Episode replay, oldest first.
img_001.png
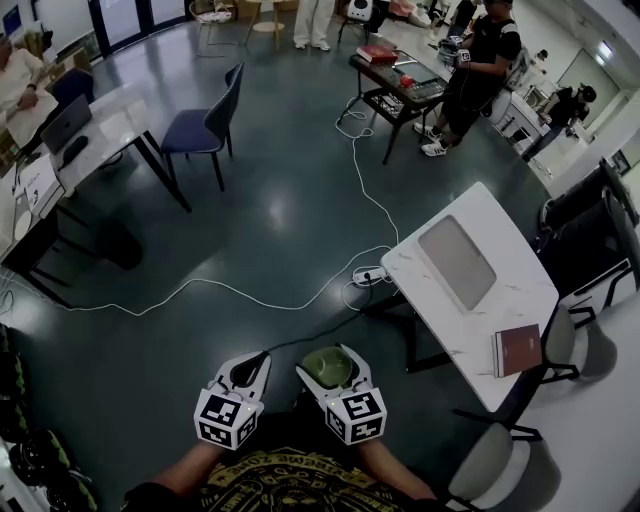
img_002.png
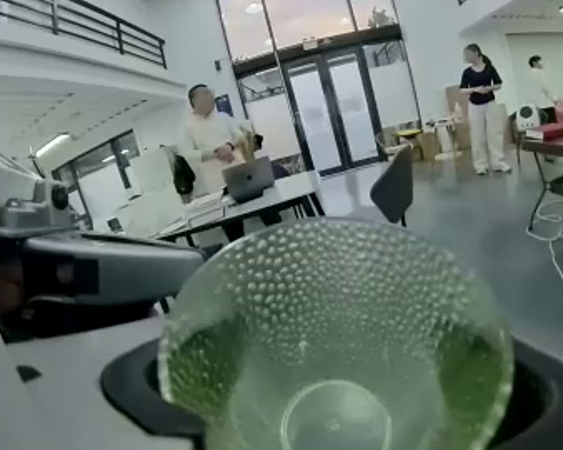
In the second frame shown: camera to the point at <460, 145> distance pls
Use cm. 379
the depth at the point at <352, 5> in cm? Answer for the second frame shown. 384
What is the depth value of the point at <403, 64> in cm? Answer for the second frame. 410
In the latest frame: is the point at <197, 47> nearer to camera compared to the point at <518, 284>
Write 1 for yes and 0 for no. 0
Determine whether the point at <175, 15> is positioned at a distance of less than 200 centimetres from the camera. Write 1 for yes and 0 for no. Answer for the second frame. 0
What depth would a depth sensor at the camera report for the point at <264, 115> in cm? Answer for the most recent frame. 495
